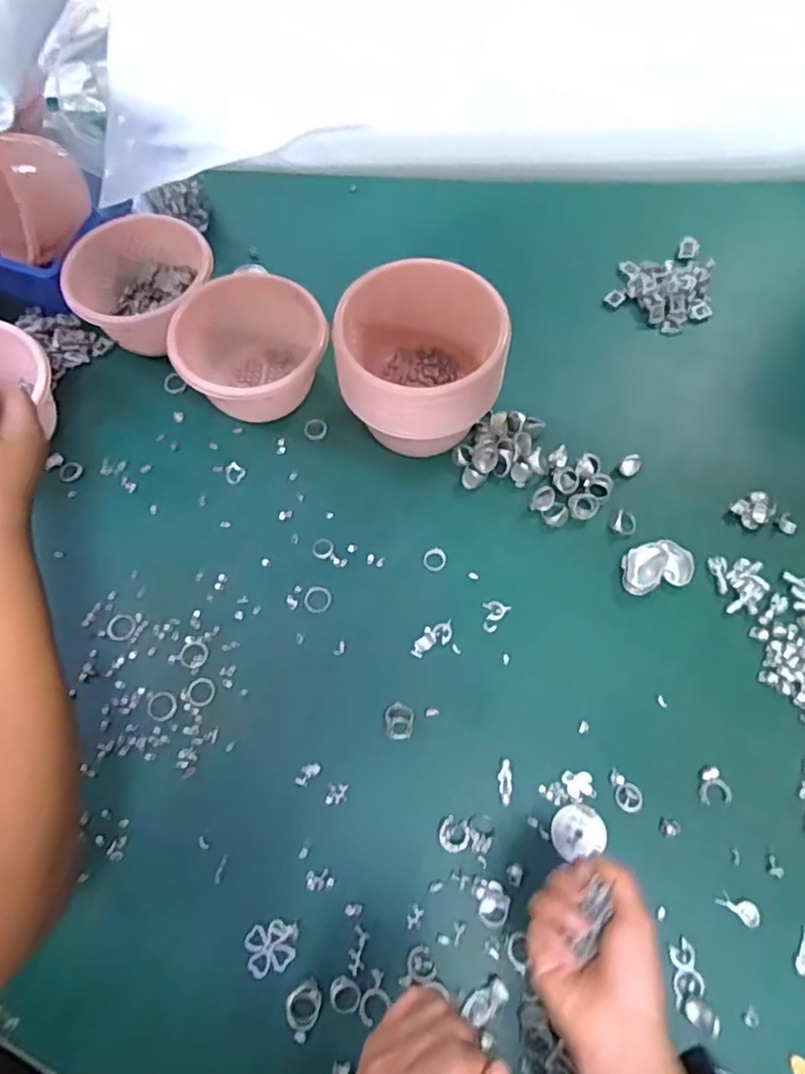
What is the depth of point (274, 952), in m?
0.466
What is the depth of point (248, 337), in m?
0.597
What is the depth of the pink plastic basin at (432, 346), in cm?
59.6
